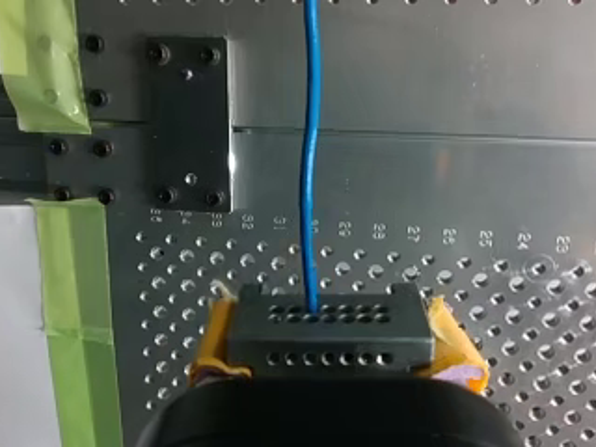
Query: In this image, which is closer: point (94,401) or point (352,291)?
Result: Closer: point (352,291)
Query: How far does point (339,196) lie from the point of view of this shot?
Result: Close to 12.8 inches.
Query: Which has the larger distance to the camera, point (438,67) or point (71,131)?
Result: Point (71,131) is the more distant one.
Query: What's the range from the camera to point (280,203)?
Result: I'd estimate 13.1 inches.
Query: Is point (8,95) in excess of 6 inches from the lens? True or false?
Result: True.
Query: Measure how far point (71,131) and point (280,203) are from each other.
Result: My estimate is 5.4 inches.
